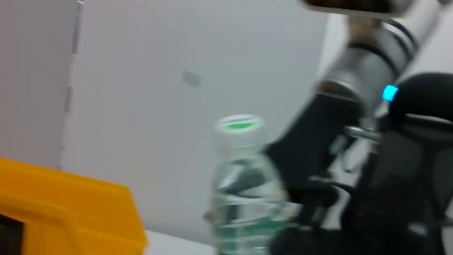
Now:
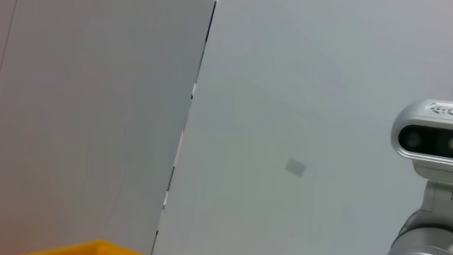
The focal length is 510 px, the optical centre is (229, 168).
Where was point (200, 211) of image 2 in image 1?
[102, 131]
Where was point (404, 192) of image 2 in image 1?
[293, 96]
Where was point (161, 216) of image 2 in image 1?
[63, 139]
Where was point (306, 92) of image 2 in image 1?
[195, 3]
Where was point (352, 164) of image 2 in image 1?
[244, 73]
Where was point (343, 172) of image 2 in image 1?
[236, 81]
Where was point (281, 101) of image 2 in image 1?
[171, 13]
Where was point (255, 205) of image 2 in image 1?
[156, 120]
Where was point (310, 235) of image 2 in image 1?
[210, 144]
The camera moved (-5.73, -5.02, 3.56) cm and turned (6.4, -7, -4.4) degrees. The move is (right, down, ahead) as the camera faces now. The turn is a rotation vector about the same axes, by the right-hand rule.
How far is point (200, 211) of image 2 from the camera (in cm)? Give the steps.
Same point in image 1: (102, 131)
Lens distortion: small
Without the rotation = (102, 131) rotated by (-6.4, 7, 4.4) degrees = (168, 181)
Disparity in x = 168 − 200 = -32 px
Pixels from centre = 168 − 229 = -61 px
Depth = (focal length × move right − pixels from centre × move ahead) ÷ disparity = (510 × (-5.73) − (-61) × 3.56) ÷ (-32) = (-2922.3 − (-217.16)) ÷ (-32) = -2705.14 ÷ (-32) = 84.5 cm
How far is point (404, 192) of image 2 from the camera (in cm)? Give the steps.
Same point in image 1: (293, 96)
Lens distortion: small
Without the rotation = (293, 96) rotated by (-6.4, 7, 4.4) degrees = (360, 160)
Disparity in x = 360 − 404 = -44 px
Pixels from centre = 360 − 229 = 131 px
Depth = (focal length × move right − pixels from centre × move ahead) ÷ disparity = (510 × (-5.73) − 131 × 3.56) ÷ (-44) = (-2922.3 − 466.36) ÷ (-44) = -3388.66 ÷ (-44) = 77.0 cm
